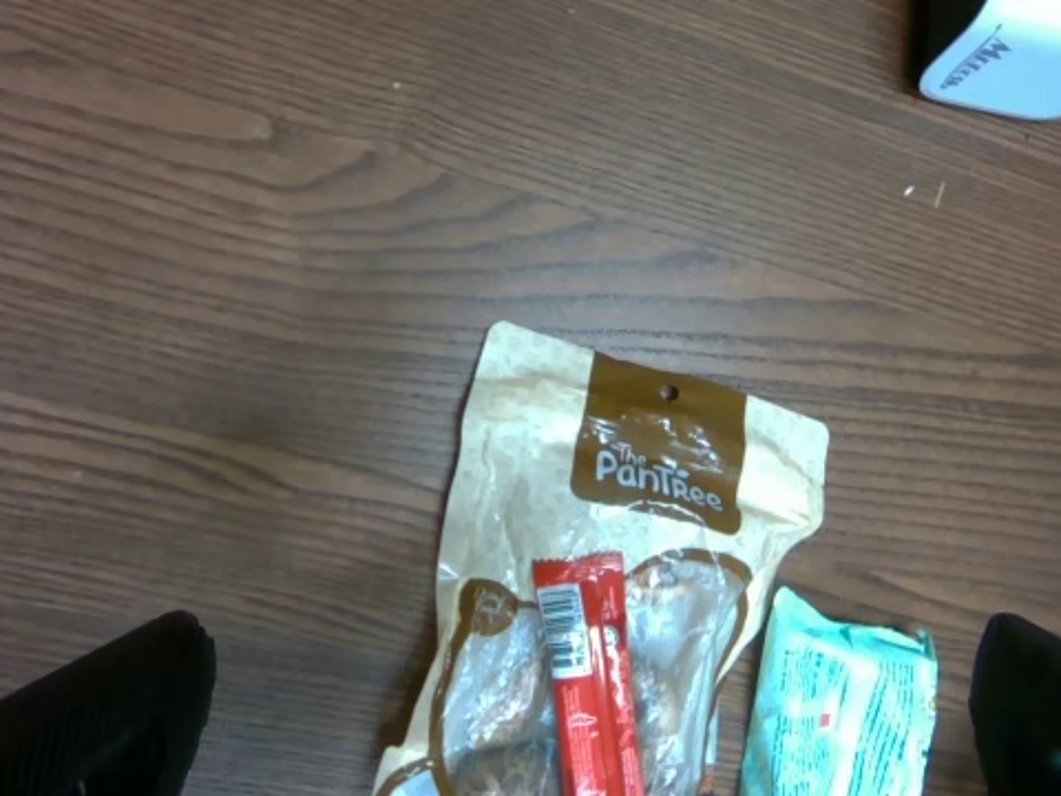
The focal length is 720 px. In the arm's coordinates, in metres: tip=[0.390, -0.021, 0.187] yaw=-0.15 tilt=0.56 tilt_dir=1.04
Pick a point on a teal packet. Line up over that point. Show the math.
Teal packet: pixel (858, 666)
Spot straight below the gripper: (472, 519)
Offset right in the image ≈ 0.028 m
Offset up in the image ≈ 0.003 m
Image right, in the arm's axes = (cos(yaw), sin(yaw)) = (cos(-0.15), sin(-0.15)) = (0.989, -0.149)
Image up, in the arm's axes = (-sin(yaw), cos(yaw)) = (0.149, 0.989)
Move = offset right · image right + offset up · image up = 0.028 · (0.989, -0.149) + 0.003 · (0.149, 0.989) = (0.028, -0.001) m
Target = tip + move = (0.390, -0.021) + (0.028, -0.001) = (0.418, -0.022) m
Length of the move = √(0.028² + (-0.001)²) = 0.028 m
Lined up to begin with (within 0.02 m)? 0.028 ≥ 0.02, so no
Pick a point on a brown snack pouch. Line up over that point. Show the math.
Brown snack pouch: pixel (628, 461)
Spot straight below the gripper: (472, 519)
Offset right in the image ≈ 0.057 m
Offset up in the image ≈ 0.023 m
Image right, in the arm's axes = (cos(yaw), sin(yaw)) = (cos(-0.15), sin(-0.15)) = (0.989, -0.149)
Image up, in the arm's axes = (-sin(yaw), cos(yaw)) = (0.149, 0.989)
Move = offset right · image right + offset up · image up = 0.057 · (0.989, -0.149) + 0.023 · (0.149, 0.989) = (0.060, 0.014) m
Target = tip + move = (0.390, -0.021) + (0.060, 0.014) = (0.450, -0.007) m
Length of the move = √(0.060² + 0.014²) = 0.062 m
Lined up to begin with (within 0.02 m)? 0.062 ≥ 0.02, so no
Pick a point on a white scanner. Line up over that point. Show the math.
White scanner: pixel (1026, 58)
Spot straight below the gripper: (472, 519)
Offset right in the image ≈ 0.227 m
Offset up in the image ≈ 0.194 m
Image right, in the arm's axes = (cos(yaw), sin(yaw)) = (cos(-0.15), sin(-0.15)) = (0.989, -0.149)
Image up, in the arm's axes = (-sin(yaw), cos(yaw)) = (0.149, 0.989)
Move = offset right · image right + offset up · image up = 0.227 · (0.989, -0.149) + 0.194 · (0.149, 0.989) = (0.253, 0.158) m
Target = tip + move = (0.390, -0.021) + (0.253, 0.158) = (0.643, 0.137) m
Length of the move = √(0.253² + 0.158²) = 0.298 m
Lined up to begin with (within 0.02 m)? 0.298 ≥ 0.02, so no
